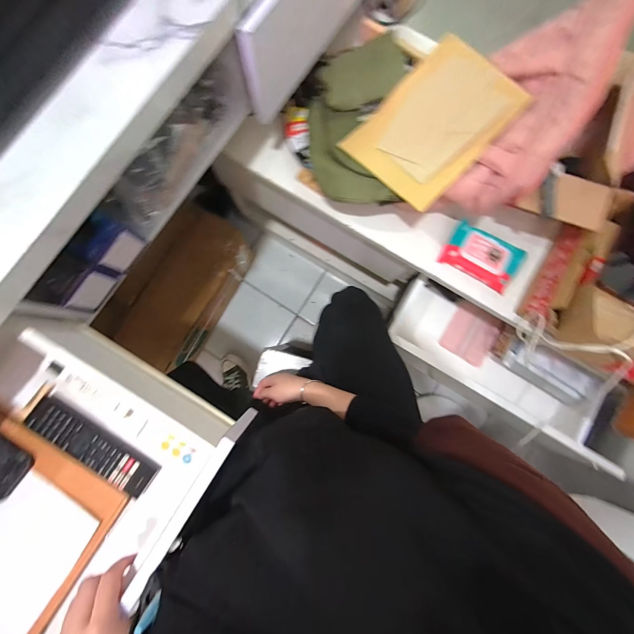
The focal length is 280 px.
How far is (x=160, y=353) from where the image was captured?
85.3 centimetres

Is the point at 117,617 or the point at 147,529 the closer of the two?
the point at 117,617

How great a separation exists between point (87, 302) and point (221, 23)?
1.343 ft

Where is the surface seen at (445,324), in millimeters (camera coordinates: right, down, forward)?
(339, 19, 739)

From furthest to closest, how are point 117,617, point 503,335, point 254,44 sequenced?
point 503,335, point 254,44, point 117,617

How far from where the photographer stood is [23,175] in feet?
1.01

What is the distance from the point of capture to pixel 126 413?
37.5 cm

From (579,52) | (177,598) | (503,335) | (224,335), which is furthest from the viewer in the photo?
(224,335)

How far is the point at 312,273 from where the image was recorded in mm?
1141

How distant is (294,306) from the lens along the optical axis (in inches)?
47.51

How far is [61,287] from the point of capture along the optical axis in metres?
0.36

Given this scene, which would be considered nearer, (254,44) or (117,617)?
(117,617)

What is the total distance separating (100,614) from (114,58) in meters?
0.57

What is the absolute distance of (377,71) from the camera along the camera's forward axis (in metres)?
0.54

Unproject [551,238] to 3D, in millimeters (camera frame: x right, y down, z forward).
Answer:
(493, -165, 587)

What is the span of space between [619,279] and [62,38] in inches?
42.97

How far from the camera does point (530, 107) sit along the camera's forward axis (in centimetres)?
47.6

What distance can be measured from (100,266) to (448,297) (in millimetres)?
725

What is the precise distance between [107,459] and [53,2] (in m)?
0.52

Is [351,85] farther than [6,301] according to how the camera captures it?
Yes

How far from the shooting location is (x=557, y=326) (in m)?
0.49

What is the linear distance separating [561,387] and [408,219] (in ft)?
1.80

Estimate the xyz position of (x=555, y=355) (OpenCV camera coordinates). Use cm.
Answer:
(55.6, 9.0, 65.3)
